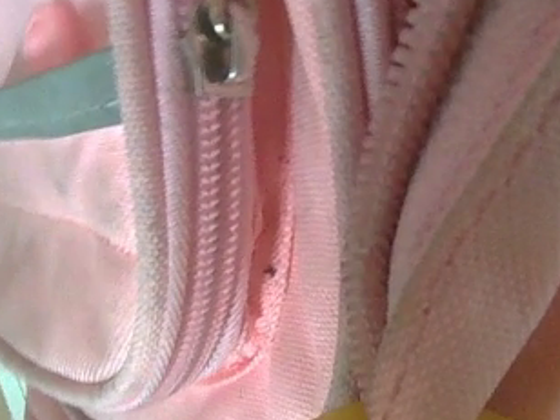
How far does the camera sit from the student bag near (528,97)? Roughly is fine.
About 3 in

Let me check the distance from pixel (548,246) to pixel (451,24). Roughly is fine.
About 1 in

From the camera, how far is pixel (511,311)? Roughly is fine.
About 3 in

